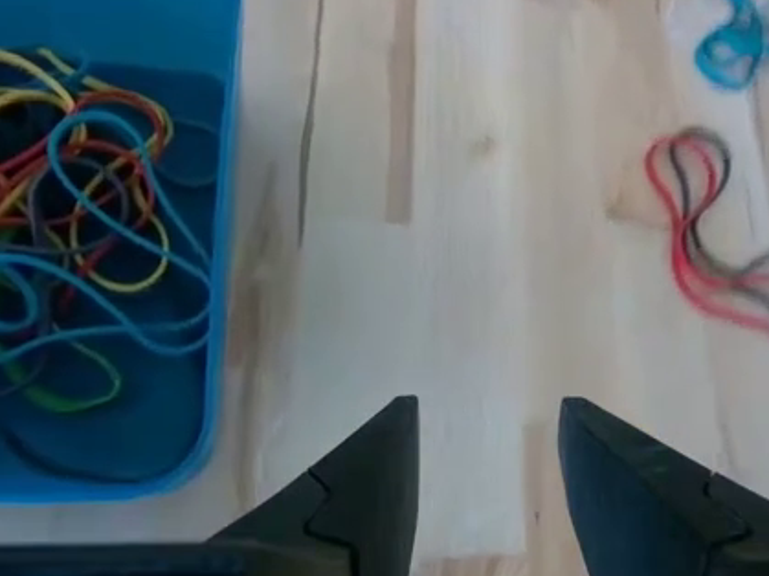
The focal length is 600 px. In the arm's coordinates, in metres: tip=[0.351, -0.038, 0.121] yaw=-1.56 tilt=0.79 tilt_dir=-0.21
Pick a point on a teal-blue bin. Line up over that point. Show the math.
Teal-blue bin: at (149, 32)
Where the gripper would land: (398, 500)
Error right in the image ≈ -0.108 m
Error up in the image ≈ 0.170 m
Image right, in the arm's axes = (cos(yaw), sin(yaw)) = (cos(-1.56), sin(-1.56)) = (0.011, -1.000)
Image up, in the arm's axes = (-sin(yaw), cos(yaw)) = (1.000, 0.011)
Move = error right × image right + error up × image up = -0.108 × (0.011, -1.000) + 0.170 × (1.000, 0.011) = (0.169, 0.110) m
New position = tip + move = (0.351, -0.038) + (0.169, 0.110) = (0.520, 0.072) m
Distance to move = √(0.169² + 0.110²) = 0.202 m
Lined up before moving (within 0.02 m)? 0.202 ≥ 0.02, so no
